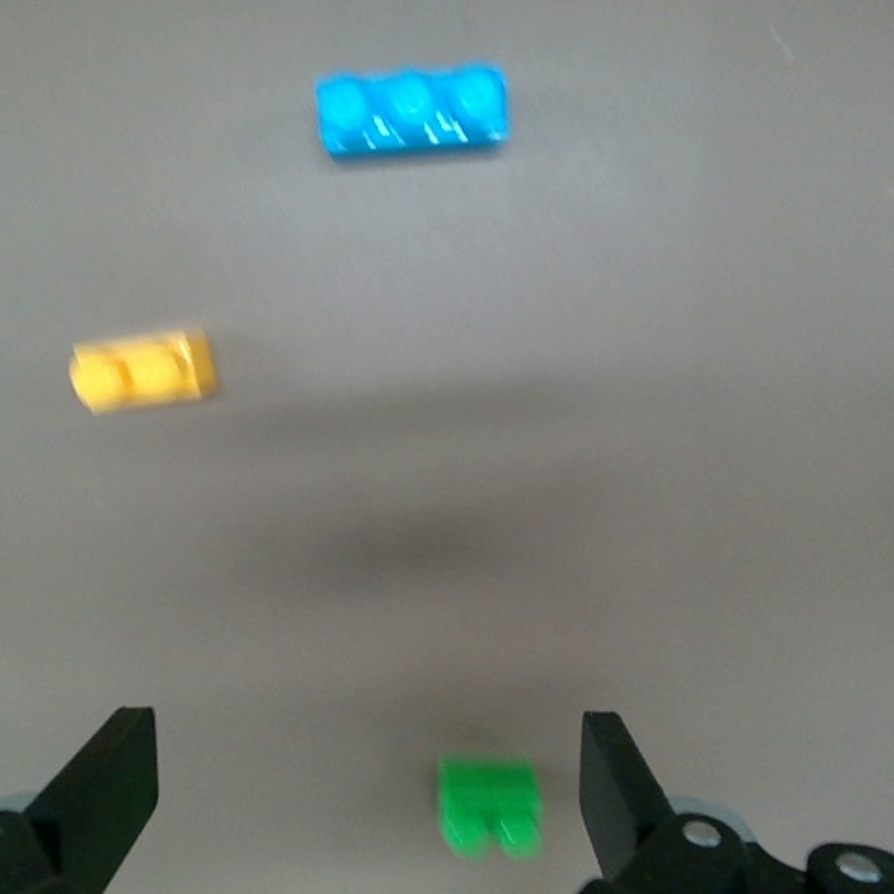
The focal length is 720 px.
1. Please report the left/right offset of the block located at (164, 367) from the gripper.
A: 128mm right
B: 128mm left
B: 128mm left
2. In the image, to point at the blue three-stud brick, up or down for the end effector?
A: down
B: up
B: up
3. Work out how far the blue three-stud brick is from the camera's viewpoint.
A: 711mm
B: 1440mm
C: 351mm
C: 351mm
